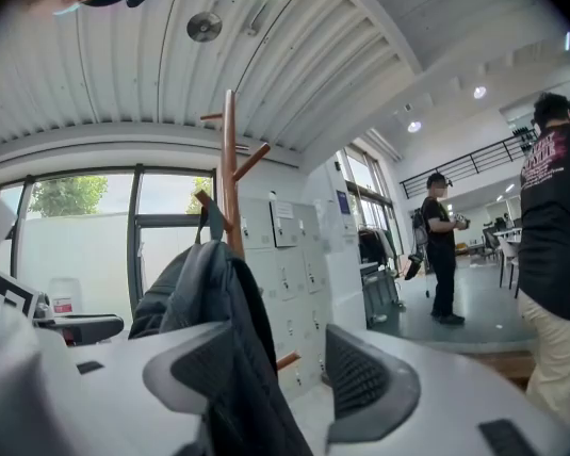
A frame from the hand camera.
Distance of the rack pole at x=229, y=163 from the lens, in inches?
Maybe 12.3 inches.
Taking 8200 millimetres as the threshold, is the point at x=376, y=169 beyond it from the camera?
No
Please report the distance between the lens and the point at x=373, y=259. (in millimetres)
Roughly 2853 millimetres.
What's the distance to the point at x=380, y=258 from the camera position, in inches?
Estimated at 111.5 inches.
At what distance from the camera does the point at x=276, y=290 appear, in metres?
Approximately 1.241 metres.
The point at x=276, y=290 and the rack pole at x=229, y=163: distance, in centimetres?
Approximately 113.0 centimetres.
